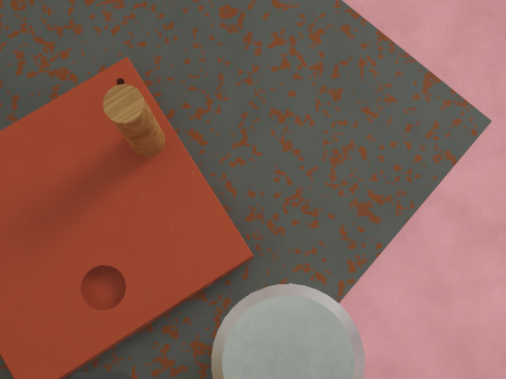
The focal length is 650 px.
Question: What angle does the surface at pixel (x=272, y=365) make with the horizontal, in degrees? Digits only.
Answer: 0

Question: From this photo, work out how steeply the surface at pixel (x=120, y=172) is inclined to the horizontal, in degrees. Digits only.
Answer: 0

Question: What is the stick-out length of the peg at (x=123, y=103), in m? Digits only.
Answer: 0.062

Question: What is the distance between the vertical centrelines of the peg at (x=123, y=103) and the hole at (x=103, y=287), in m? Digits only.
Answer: 0.082

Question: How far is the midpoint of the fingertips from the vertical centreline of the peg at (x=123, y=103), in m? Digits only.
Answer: 0.137

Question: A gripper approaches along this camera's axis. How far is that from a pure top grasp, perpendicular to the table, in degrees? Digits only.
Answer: 11

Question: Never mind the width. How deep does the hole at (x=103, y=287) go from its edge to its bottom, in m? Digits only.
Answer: 0.007

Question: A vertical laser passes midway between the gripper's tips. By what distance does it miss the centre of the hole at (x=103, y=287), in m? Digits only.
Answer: 0.104

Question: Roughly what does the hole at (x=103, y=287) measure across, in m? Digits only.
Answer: 0.024

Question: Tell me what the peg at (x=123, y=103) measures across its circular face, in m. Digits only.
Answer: 0.018

